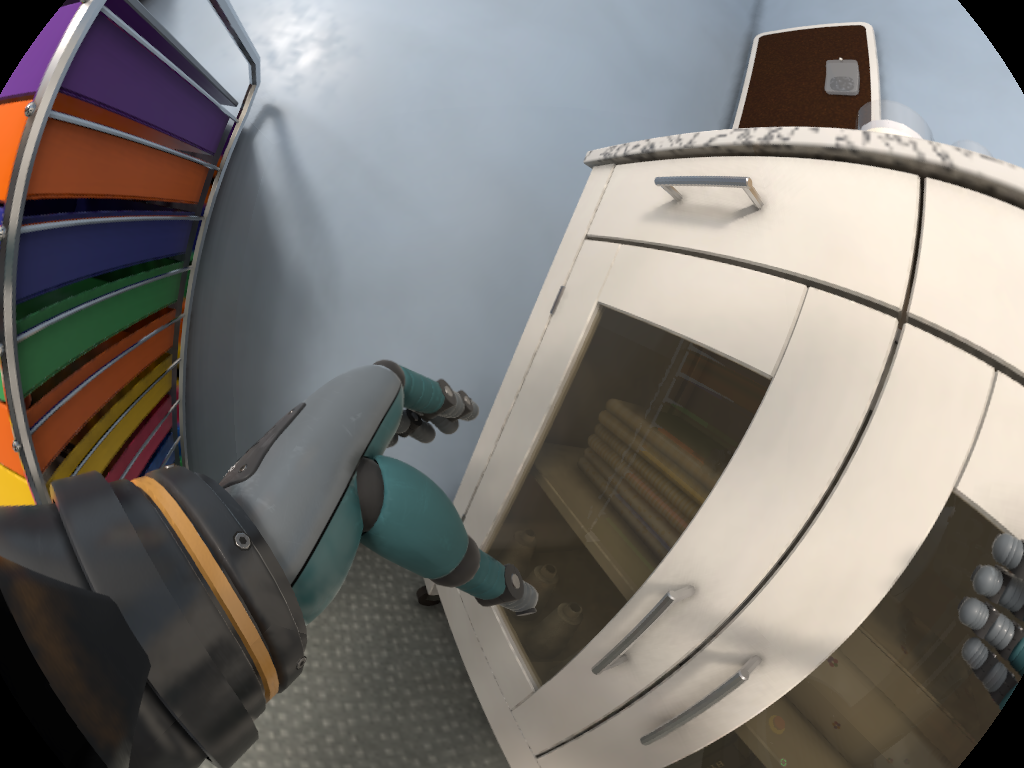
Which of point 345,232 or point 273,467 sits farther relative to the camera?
point 345,232

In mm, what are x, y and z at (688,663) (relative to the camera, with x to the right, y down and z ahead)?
(135, 214, 188)

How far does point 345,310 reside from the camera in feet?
1.79

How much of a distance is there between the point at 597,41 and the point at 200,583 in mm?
896

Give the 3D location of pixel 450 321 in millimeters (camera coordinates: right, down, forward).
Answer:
(-112, -113, 631)

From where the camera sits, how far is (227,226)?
15.80 inches

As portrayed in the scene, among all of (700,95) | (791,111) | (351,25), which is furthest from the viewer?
(700,95)

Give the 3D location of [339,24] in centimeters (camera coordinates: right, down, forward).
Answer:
(-28.6, -59.6, 31.7)

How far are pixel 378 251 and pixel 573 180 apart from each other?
15.32 inches

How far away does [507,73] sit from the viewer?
465 millimetres

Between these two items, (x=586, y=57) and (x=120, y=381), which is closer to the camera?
(x=120, y=381)

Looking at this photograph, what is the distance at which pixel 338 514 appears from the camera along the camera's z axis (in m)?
0.07

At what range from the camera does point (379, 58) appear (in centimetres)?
37.8

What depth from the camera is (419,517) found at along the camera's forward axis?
9.4 centimetres

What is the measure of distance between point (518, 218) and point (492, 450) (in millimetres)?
409

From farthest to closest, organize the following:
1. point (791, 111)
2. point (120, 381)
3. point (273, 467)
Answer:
point (791, 111), point (120, 381), point (273, 467)

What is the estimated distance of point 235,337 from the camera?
0.48 m

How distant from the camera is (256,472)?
69 millimetres

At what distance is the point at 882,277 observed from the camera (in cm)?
13.2

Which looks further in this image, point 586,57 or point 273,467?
point 586,57

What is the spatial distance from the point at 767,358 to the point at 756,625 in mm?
188

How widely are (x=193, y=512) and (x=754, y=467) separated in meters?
0.28

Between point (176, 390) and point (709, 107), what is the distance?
134.4 cm
